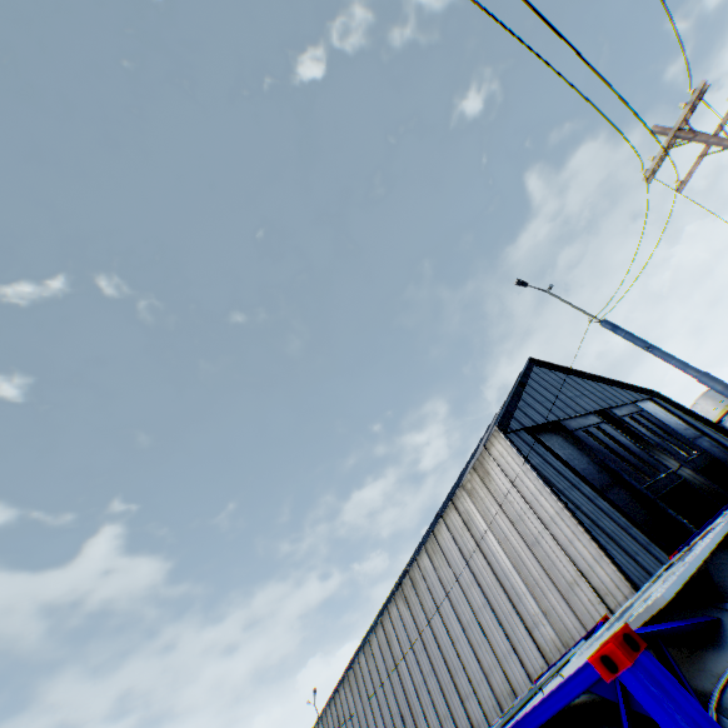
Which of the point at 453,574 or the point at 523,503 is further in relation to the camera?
the point at 453,574

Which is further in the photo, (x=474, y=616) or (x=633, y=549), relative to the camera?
(x=474, y=616)

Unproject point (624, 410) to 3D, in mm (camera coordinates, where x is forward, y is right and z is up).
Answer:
(28377, 19110, -3527)

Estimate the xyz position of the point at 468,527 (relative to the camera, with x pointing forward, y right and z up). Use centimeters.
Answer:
(2169, 585, -911)

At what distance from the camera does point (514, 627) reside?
18219 millimetres

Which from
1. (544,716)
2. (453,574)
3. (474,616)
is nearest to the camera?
(544,716)

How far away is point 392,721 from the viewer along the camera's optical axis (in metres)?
26.4

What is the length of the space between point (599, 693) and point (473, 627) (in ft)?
73.5

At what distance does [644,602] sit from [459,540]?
68.2ft

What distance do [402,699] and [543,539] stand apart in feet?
57.7

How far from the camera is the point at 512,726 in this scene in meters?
2.68

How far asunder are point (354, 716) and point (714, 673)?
39.2m

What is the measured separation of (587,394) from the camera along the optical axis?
29.2 meters

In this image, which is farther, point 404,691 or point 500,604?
point 404,691

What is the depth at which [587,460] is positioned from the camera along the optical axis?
22001 mm

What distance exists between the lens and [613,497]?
19728 millimetres

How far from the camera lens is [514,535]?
18.7 metres

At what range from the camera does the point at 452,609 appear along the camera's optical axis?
2223cm

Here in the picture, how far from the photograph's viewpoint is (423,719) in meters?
23.6

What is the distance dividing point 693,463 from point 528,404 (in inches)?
441

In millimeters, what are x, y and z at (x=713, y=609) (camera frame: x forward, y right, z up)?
(3120, 2875, -2025)

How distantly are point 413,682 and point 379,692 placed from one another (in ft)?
17.9

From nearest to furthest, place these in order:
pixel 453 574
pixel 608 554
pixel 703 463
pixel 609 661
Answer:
1. pixel 609 661
2. pixel 608 554
3. pixel 453 574
4. pixel 703 463
